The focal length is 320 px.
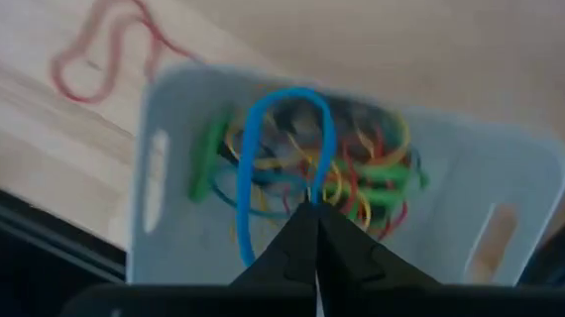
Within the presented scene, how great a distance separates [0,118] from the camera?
0.738 feet

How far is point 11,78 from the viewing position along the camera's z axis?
0.705 feet

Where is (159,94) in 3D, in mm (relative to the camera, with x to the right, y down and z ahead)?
(-53, -27, 138)

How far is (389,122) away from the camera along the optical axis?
211 millimetres

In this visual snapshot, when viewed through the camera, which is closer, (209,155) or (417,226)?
(209,155)

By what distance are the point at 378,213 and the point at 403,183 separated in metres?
0.026

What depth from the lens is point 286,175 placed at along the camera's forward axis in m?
0.220

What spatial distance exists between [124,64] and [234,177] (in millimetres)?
105

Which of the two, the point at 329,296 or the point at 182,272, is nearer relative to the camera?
the point at 329,296

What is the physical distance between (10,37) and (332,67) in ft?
0.685

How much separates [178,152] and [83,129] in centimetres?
9.3

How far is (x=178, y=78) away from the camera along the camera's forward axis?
0.460 feet

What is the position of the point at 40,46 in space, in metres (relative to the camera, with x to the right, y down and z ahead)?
(-0.158, -0.073, 0.207)

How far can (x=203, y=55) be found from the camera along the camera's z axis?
8.14 inches

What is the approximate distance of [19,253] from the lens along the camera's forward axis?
10.26 inches

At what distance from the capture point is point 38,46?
8.15 inches

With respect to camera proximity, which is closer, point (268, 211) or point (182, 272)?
point (182, 272)
